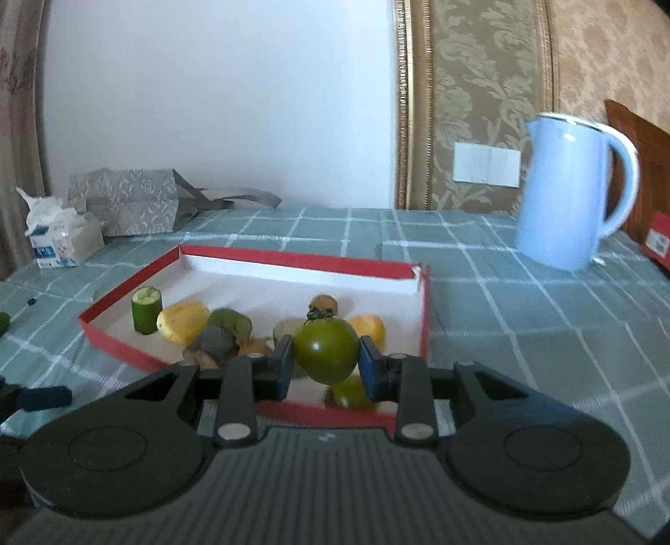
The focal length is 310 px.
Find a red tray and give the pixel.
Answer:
[117,340]

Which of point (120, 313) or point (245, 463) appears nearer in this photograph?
point (245, 463)

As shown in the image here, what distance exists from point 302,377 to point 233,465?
0.635ft

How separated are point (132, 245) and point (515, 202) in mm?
843

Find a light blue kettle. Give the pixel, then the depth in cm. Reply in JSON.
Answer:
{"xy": [565, 193], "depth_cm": 35.5}

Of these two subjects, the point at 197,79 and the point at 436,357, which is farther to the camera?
the point at 197,79

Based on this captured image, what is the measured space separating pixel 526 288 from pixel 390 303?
0.193 meters

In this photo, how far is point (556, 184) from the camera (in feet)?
1.188

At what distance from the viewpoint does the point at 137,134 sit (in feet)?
2.457

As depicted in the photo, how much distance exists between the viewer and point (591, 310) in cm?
28.4

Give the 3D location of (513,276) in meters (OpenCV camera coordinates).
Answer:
(0.256, 0.014, 0.371)

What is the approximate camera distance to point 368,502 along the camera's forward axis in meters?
0.039

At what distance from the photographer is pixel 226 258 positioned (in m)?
0.382

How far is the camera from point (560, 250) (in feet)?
1.238

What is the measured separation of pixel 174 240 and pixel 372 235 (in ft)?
1.106

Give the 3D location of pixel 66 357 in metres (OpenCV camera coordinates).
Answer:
(-0.268, 0.094, 0.231)

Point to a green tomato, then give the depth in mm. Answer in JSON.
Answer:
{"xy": [325, 350], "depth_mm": 125}

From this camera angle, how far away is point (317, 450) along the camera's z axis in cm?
5.1

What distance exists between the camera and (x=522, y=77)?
20.51 inches

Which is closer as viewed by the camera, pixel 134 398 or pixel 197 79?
pixel 134 398
